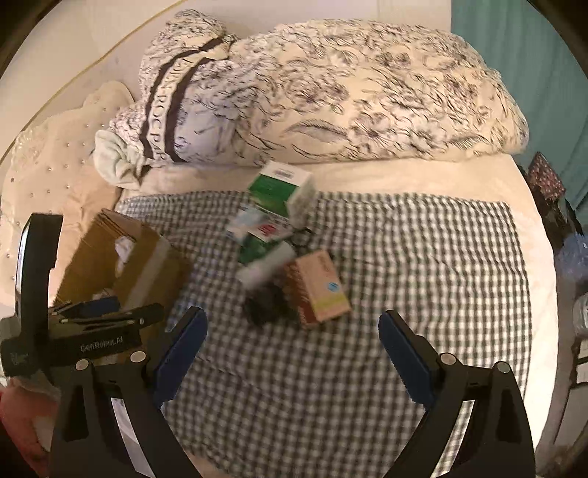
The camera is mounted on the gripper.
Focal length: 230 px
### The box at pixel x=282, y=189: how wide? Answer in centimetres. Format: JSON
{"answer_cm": 10.5}

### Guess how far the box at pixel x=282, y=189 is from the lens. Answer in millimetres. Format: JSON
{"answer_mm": 359}

